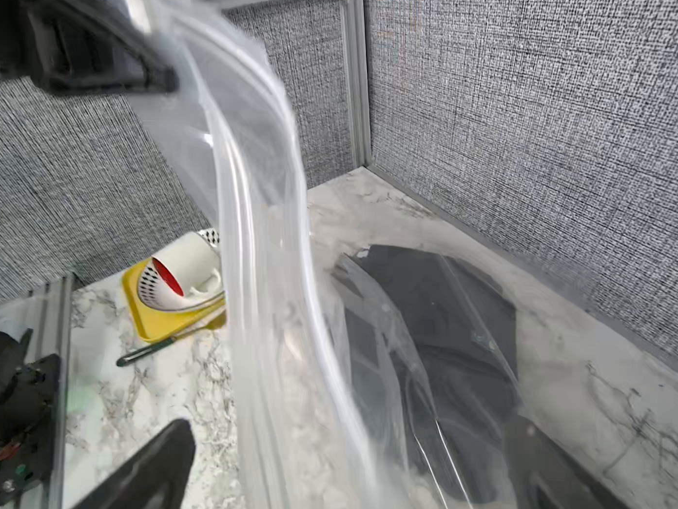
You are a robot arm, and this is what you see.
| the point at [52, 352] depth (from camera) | 22 in. |
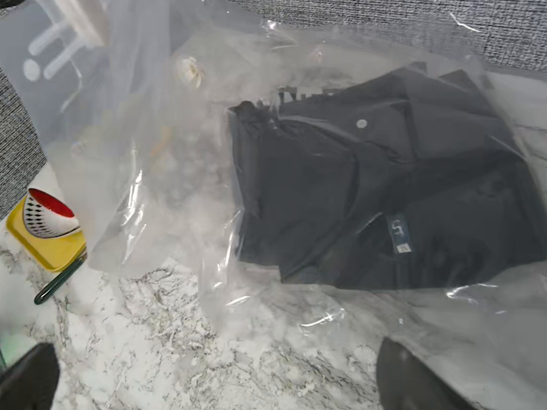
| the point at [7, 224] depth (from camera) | 22 in. |
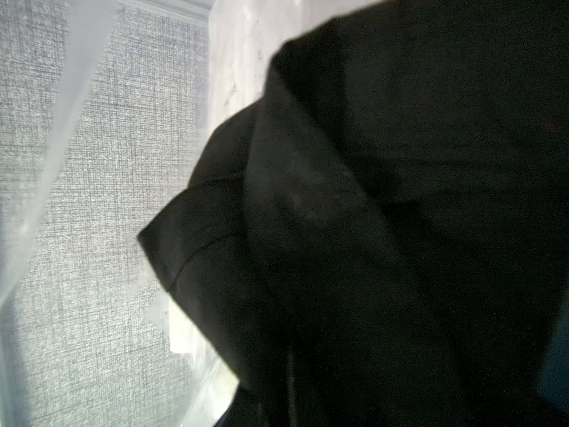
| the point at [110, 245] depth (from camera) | 19 in. |
